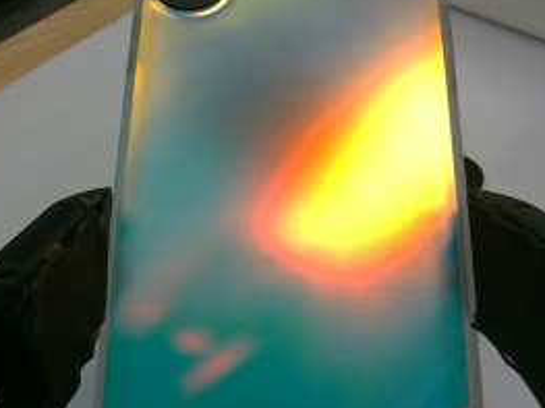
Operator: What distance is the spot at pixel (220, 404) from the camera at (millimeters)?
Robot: 75 mm
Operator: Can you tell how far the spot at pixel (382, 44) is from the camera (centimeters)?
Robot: 9.1 cm
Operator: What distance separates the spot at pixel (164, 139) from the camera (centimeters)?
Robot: 8.4 cm
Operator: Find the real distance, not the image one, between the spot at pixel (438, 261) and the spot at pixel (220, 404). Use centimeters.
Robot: 4.6 cm
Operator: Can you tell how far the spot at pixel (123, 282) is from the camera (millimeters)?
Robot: 79 mm
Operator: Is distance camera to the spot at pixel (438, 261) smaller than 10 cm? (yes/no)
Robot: Yes
